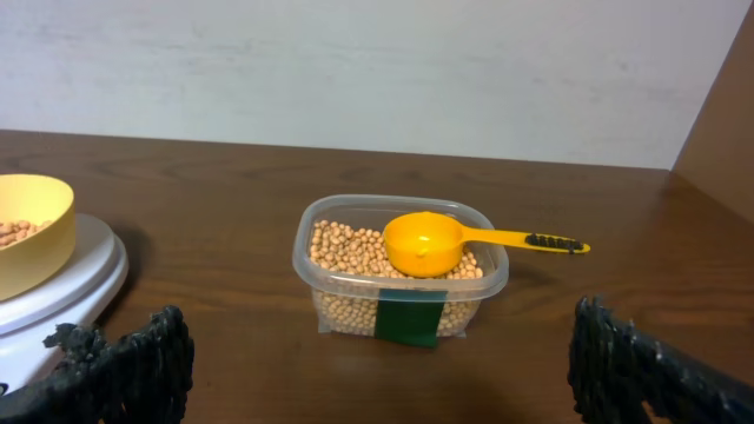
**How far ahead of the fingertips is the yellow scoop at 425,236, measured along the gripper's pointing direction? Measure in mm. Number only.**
193

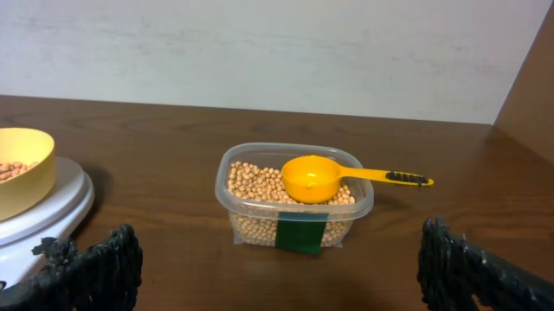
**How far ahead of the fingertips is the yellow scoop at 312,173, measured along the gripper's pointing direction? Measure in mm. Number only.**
193

